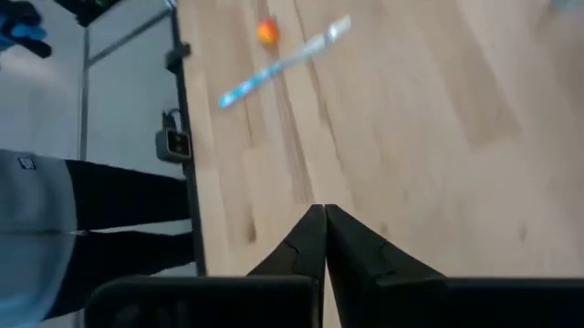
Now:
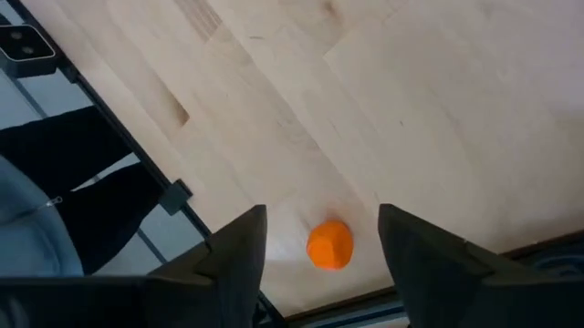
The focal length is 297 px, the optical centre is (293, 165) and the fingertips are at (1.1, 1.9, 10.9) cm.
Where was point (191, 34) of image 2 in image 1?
[289, 194]
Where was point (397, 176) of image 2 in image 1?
out of view
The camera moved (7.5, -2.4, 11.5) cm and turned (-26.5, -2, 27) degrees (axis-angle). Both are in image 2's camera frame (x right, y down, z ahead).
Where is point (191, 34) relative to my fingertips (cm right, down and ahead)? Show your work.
Same point in image 1: (289, 194)
Lens distortion: small
Corrected for the turn = (289, 194) rotated by (26.5, 2, -27) degrees = (280, 53)
Disparity in x = 280 − 191 = 89 px
Pixels from centre = 280 − 293 = -13 px
Depth = (focal length × move right − pixels from centre × move ahead) ÷ disparity = (297 × 7.5 − (-13) × 11.5) ÷ 89 = (2227.5 − (-149.5)) ÷ 89 = 2377 ÷ 89 = 26.7 cm
Right of the camera ≈ -9.3 cm
Down from the camera ≈ -12.0 cm
From the fingertips = (right, down, depth) − fingertips = (-9.3, -12.0, 26.7) − (1.1, 1.9, 10.9) = (-10.4, -13.9, 15.8) cm
Between the fingers? no
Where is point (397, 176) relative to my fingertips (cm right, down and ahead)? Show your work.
Same point in image 1: out of view, so can't triangulate
Depth by eye ≈ 23.1 cm
Right of the camera = (x − centre x) × depth ÷ focal length = (397 − 293) × 23.1 ÷ 297 = 8.1 cm
Down from the camera = (y − centre y) × depth ÷ focal length = (176 − 165) × 23.1 ÷ 297 = 0.9 cm
From the fingertips = (right, down, depth) − fingertips = (8.1, 0.9, 23.1) − (1.1, 1.9, 10.9) = (7.0, -1.0, 12.2) cm
Between the fingers? no
